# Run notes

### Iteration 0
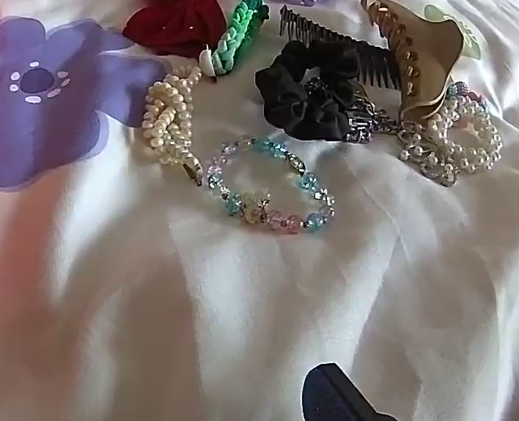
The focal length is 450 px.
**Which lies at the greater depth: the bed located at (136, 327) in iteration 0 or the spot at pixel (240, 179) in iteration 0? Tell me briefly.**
The spot at pixel (240, 179) in iteration 0 is the more distant one.


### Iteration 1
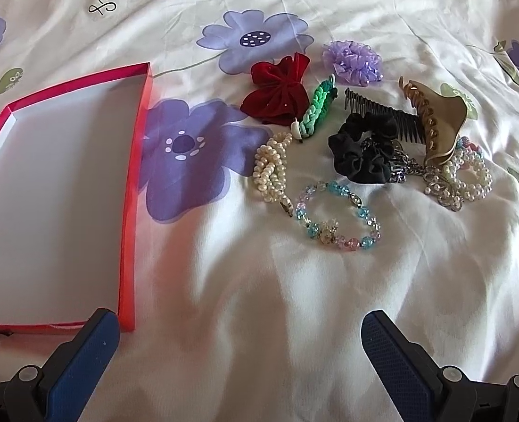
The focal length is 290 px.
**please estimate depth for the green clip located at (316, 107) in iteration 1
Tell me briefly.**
25.1cm, roughly.

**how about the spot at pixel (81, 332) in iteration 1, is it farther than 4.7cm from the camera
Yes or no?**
Yes.

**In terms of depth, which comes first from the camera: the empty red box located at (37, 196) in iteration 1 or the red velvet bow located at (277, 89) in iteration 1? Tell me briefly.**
The empty red box, by the look of it.

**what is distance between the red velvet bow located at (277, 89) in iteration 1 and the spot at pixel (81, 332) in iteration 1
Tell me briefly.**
I get 28.2cm.

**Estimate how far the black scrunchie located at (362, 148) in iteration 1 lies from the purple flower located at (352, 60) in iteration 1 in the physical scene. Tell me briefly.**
roughly 15.1cm

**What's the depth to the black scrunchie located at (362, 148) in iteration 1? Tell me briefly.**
Close to 22.5cm.

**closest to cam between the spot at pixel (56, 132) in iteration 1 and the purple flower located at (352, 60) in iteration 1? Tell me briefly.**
The spot at pixel (56, 132) in iteration 1 sits closer.

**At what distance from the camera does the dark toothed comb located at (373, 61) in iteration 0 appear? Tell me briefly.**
Estimated at 31.5cm.

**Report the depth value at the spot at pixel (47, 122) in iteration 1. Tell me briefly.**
Roughly 26.8cm from the viewpoint.

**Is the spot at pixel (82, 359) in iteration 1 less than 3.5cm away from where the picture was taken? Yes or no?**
No.

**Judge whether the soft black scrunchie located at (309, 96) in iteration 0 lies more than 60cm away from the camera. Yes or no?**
No.

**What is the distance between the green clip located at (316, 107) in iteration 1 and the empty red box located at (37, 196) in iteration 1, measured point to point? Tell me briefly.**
Best guess: 26.8cm.

